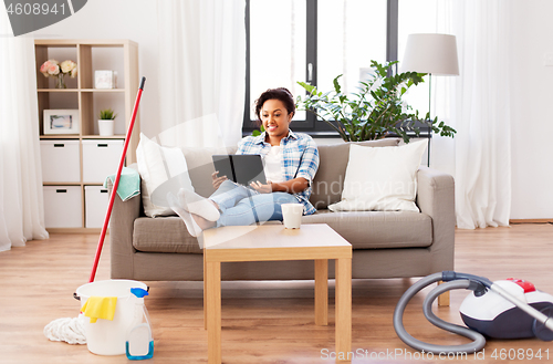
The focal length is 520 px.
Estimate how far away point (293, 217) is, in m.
2.006
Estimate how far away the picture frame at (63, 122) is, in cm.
402.7
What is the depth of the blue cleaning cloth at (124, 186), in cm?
233.7
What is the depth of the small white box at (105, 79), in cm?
400.0
